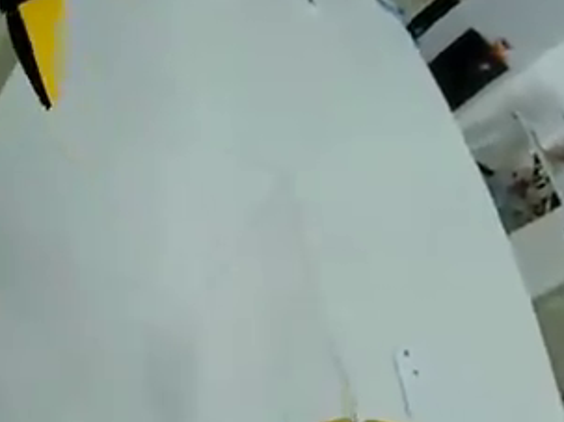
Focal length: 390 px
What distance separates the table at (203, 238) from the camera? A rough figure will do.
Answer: Roughly 46cm.
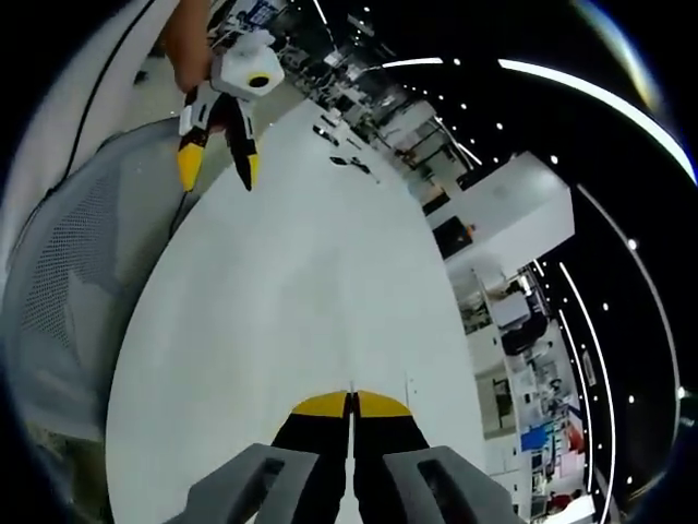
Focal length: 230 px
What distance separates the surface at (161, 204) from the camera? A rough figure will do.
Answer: Roughly 26cm.
